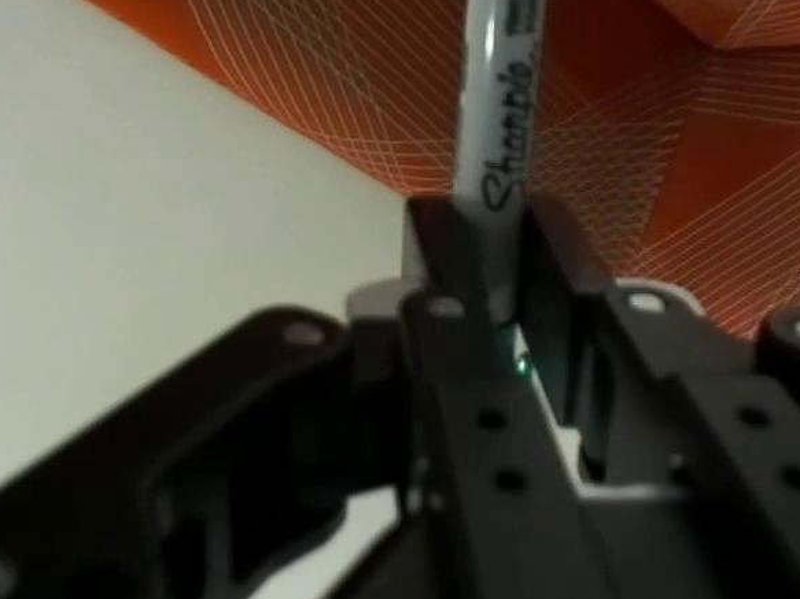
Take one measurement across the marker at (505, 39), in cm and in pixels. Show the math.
Actual size ~ 1.1 cm
Opposite edges: (465, 36), (540, 42)
Size in the image = sqrt((540 - 465)**2 + (42 - 36)**2) = 75 px
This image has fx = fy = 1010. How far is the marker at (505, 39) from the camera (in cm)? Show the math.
Distance from the camera = focal length * actual size / size in the image = 1010 * 1.1 / 75 = 14.8 cm
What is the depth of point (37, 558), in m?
0.086
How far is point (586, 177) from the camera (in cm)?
112.9
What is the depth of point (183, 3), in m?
0.905
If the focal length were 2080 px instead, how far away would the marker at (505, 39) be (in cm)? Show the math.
Distance from the camera = focal length * actual size / size in the image = 2080 * 1.1 / 75 = 30.5 cm
